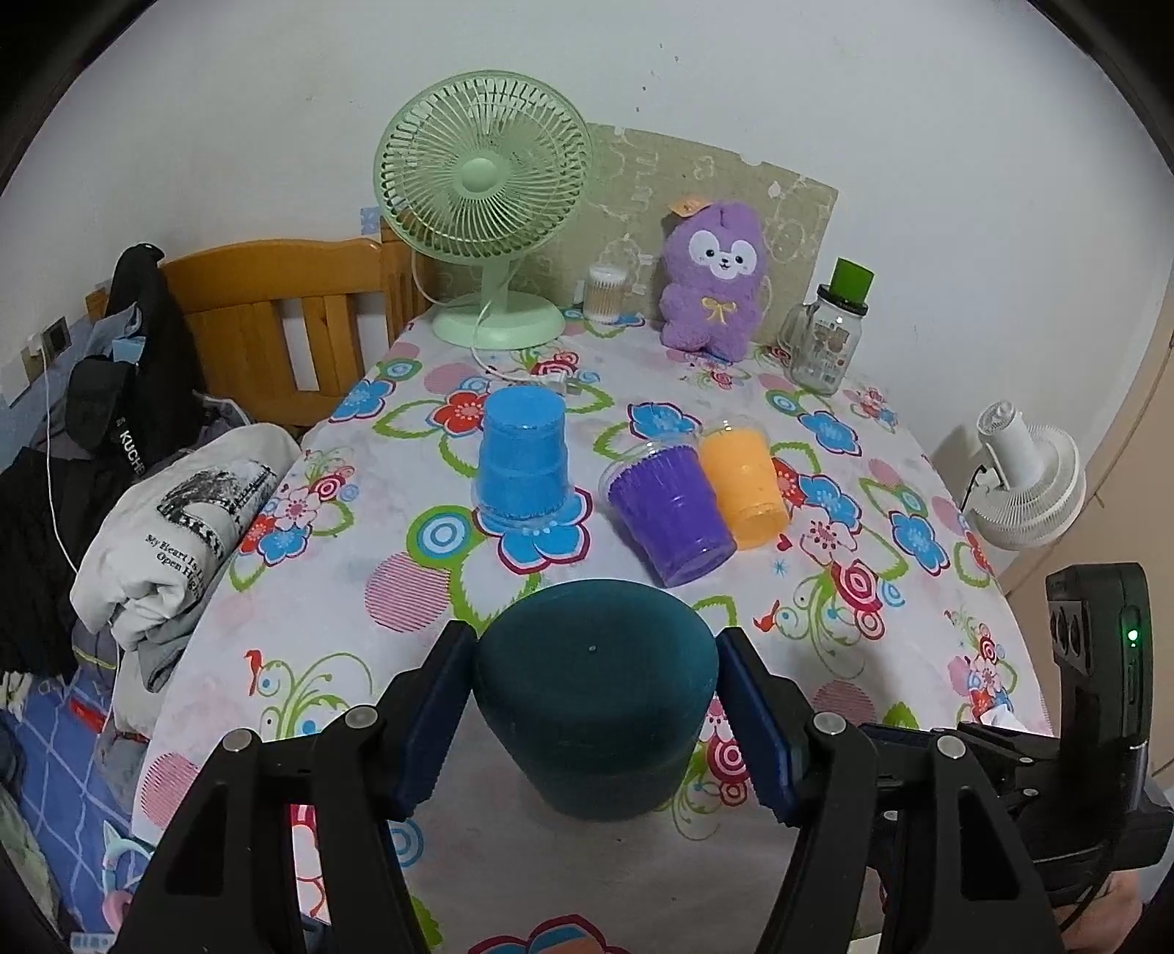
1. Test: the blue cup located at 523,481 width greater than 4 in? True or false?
False
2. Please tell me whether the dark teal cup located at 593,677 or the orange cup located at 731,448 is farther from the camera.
The orange cup
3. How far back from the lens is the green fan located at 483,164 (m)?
0.314 m
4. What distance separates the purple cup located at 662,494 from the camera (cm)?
27.7 cm
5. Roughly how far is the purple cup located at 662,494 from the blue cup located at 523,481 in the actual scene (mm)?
91 mm
